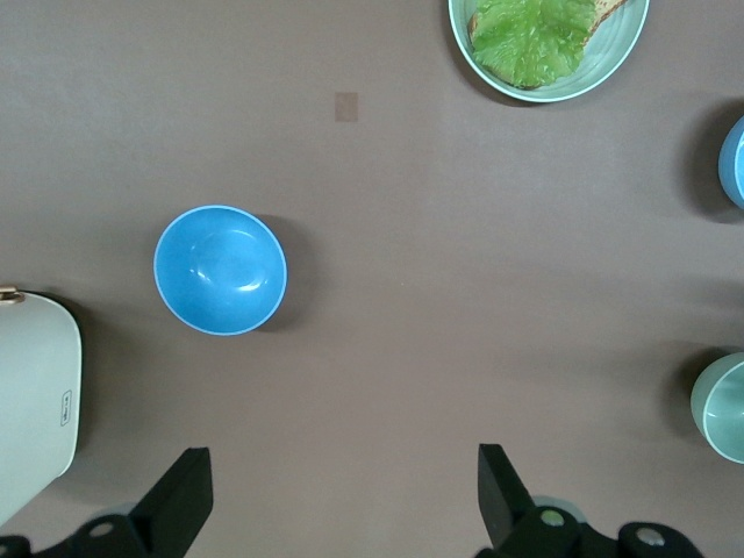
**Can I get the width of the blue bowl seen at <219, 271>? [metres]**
The blue bowl seen at <219, 271> has a width of 0.134 m.

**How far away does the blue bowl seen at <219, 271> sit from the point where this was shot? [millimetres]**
The camera sees the blue bowl seen at <219, 271> at a depth of 503 mm.

